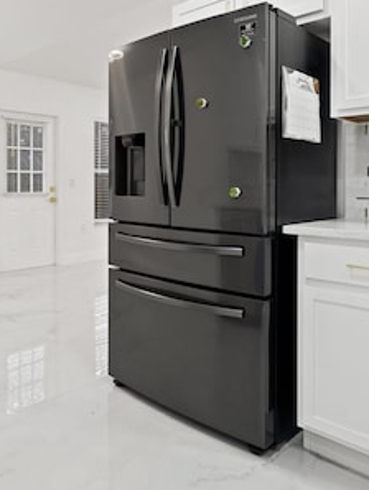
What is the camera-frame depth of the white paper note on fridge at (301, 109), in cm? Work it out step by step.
Opposite edges: (301, 72), (301, 141)
True size across the line of sight ≈ 28.7 cm
Size in the image = 141 − 72 = 69 px
Focal length ≈ 480 px
Depth = focal length × true size / size in the image = 480 × 28.7 / 69 = 199.7 cm
